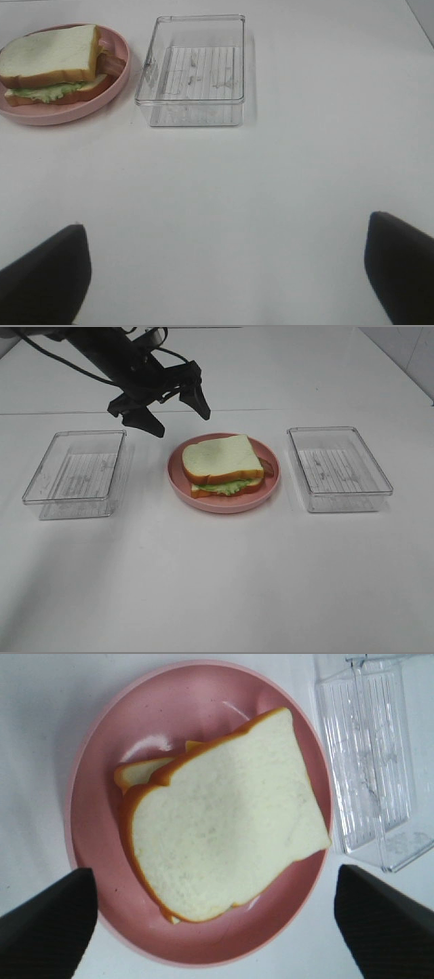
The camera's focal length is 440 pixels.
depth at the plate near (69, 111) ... 47.3 cm
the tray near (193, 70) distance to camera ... 55.8 cm
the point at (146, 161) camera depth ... 45.4 cm
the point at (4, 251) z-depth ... 38.9 cm
